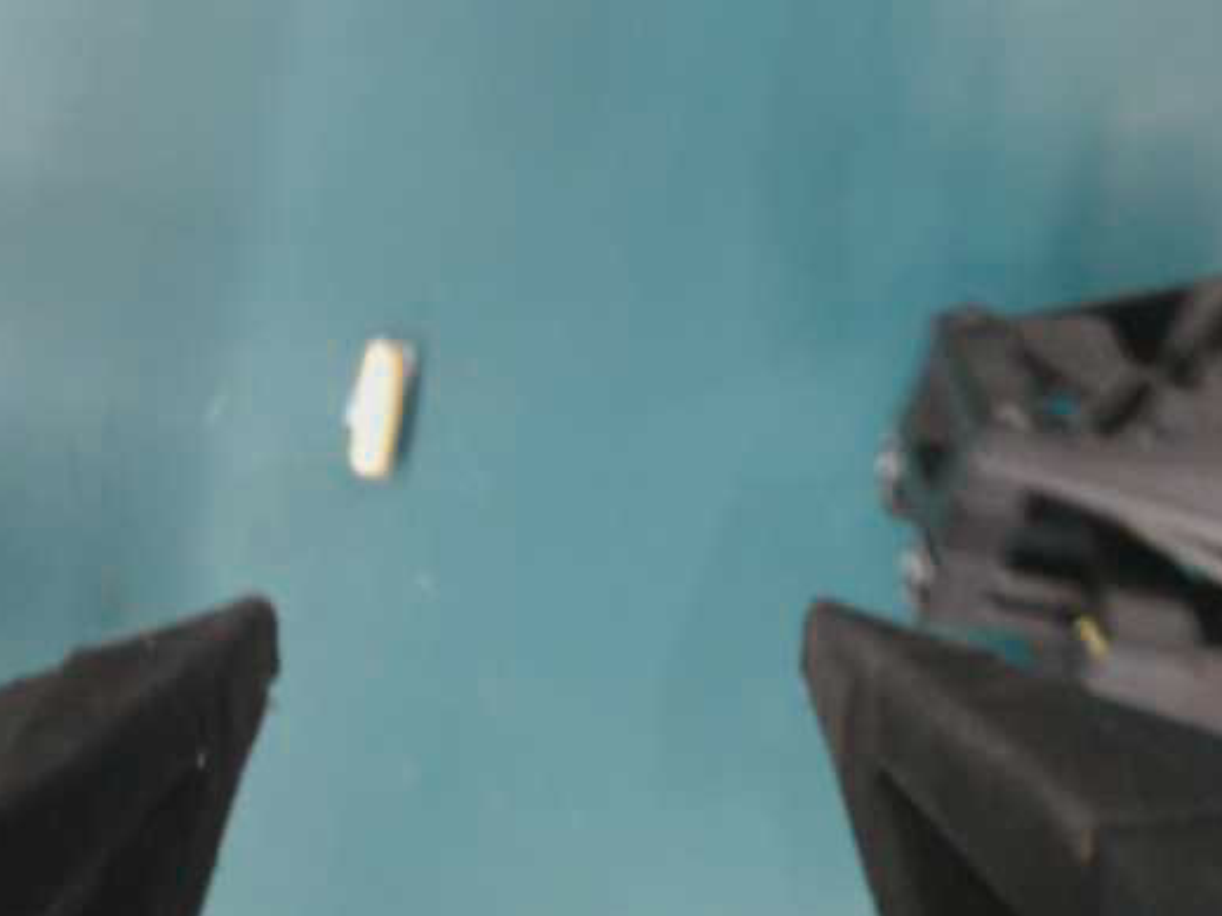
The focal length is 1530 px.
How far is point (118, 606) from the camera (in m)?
0.316
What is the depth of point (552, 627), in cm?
31.8
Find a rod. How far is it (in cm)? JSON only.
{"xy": [380, 408], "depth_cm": 31.0}
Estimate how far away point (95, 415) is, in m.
0.315
